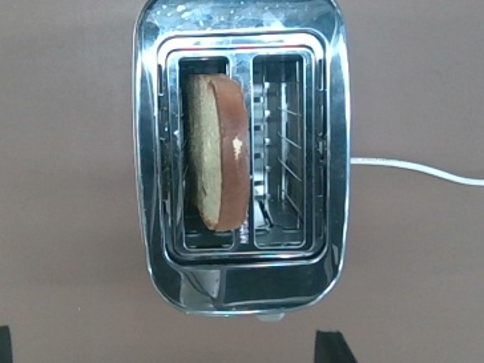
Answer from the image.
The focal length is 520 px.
From the tips of the fingers, how far is it to the bread? Answer: 17.3 cm
From the tips of the fingers, how far is it to the toaster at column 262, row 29? Answer: 24.6 cm
